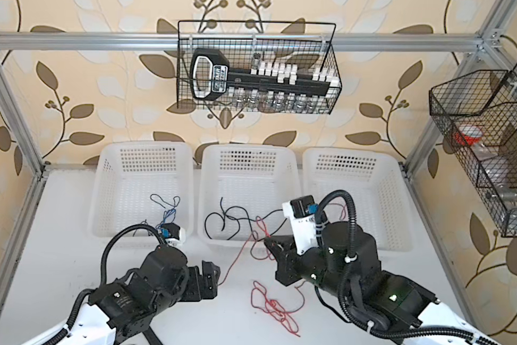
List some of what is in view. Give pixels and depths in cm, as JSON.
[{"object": "back black wire basket", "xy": [223, 66], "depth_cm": 83.3}, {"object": "red small object in basket", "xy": [469, 140], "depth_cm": 82.2}, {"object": "black socket set rail", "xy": [211, 73], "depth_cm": 84.8}]
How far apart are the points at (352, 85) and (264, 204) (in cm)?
39.5
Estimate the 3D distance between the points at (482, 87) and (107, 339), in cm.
102.2
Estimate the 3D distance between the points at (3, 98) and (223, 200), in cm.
65.8
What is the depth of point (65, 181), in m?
1.21
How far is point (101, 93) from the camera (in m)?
1.06
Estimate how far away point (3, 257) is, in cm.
108.6
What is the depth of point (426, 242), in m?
1.05
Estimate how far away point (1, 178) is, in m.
1.06
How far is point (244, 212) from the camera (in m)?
1.10
